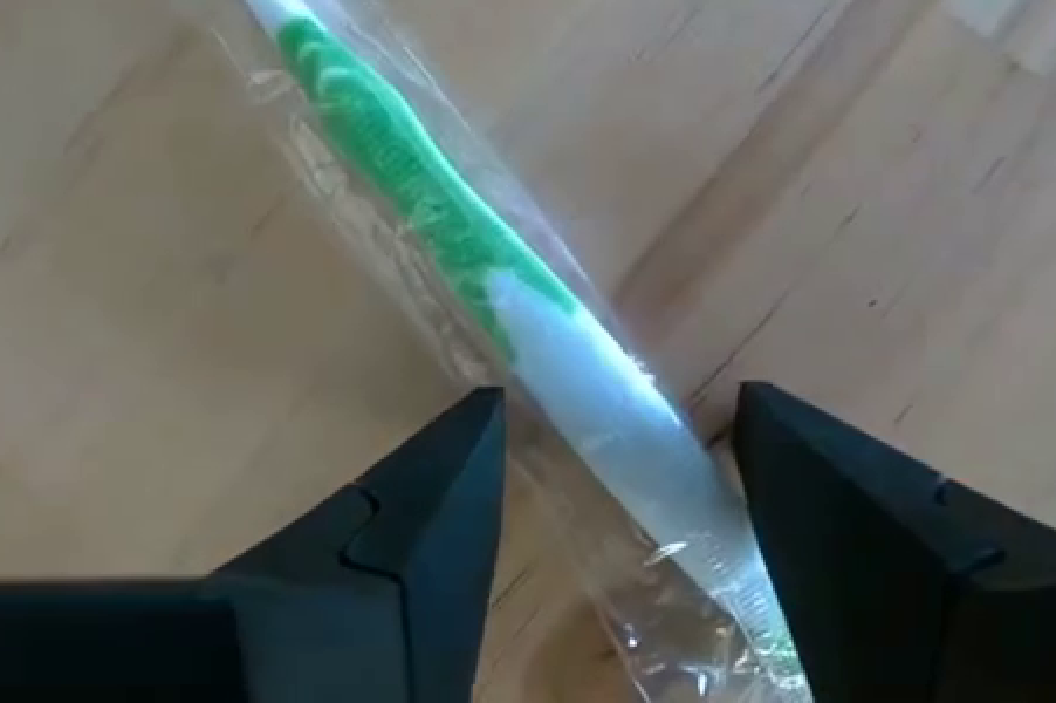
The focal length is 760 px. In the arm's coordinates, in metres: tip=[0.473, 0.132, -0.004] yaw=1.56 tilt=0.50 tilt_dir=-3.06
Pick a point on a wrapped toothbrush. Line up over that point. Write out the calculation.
Wrapped toothbrush: pixel (467, 294)
Where the gripper would land: (636, 409)
Offset right in the picture ≈ -0.021 m
Offset up in the picture ≈ 0.015 m
Picture right, in the arm's axes = (cos(yaw), sin(yaw)) = (cos(1.56), sin(1.56)) = (0.011, 1.000)
Picture up, in the arm's axes = (-sin(yaw), cos(yaw)) = (-1.000, 0.011)
Move = offset right × picture right + offset up × picture up = -0.021 × (0.011, 1.000) + 0.015 × (-1.000, 0.011) = (-0.015, -0.021) m
Target = tip + move = (0.473, 0.132) + (-0.015, -0.021) = (0.458, 0.111) m
Length of the move = √((-0.015)² + (-0.021)²) = 0.026 m
Lined up to begin with (within 0.02 m)? 0.026 ≥ 0.02, so no
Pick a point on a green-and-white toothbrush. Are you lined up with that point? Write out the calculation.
Green-and-white toothbrush: pixel (420, 190)
Where the gripper would land: (636, 409)
Offset right in the picture ≈ -0.026 m
Offset up in the picture ≈ 0.027 m
Picture right, in the arm's axes = (cos(yaw), sin(yaw)) = (cos(1.56), sin(1.56)) = (0.011, 1.000)
Picture up, in the arm's axes = (-sin(yaw), cos(yaw)) = (-1.000, 0.011)
Move = offset right × picture right + offset up × picture up = -0.026 × (0.011, 1.000) + 0.027 × (-1.000, 0.011) = (-0.027, -0.026) m
Target = tip + move = (0.473, 0.132) + (-0.027, -0.026) = (0.446, 0.106) m
Length of the move = √((-0.027)² + (-0.026)²) = 0.037 m
Lined up (within 0.02 m)? 0.037 ≥ 0.02, so no
